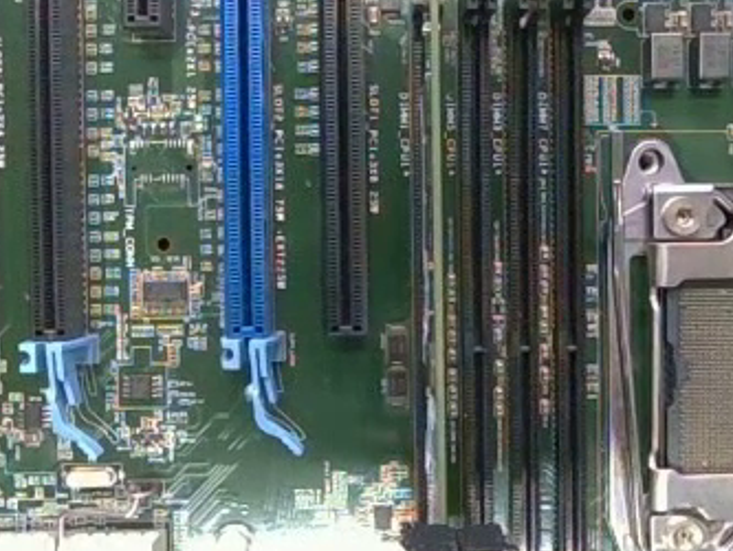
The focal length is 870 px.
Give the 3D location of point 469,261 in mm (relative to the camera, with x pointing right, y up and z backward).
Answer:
(23, 3, -189)

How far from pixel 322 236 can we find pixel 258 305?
0.020 m

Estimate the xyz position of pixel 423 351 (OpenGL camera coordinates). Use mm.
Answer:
(13, -17, -190)

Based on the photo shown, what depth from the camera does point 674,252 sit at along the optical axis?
18.2 cm

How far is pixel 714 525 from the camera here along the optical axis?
0.186m

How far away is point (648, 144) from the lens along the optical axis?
7.40 inches

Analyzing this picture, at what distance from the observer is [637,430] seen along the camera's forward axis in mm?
188

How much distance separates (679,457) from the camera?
0.187m

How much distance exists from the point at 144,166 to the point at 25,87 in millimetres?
30

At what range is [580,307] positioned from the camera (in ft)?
0.618

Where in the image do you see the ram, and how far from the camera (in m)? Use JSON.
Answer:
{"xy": [428, 247], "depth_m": 0.189}

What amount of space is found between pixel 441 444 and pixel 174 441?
0.059 m

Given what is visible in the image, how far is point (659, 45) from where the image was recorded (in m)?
0.184

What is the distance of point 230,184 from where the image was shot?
0.617 ft

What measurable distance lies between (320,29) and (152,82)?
0.038 meters
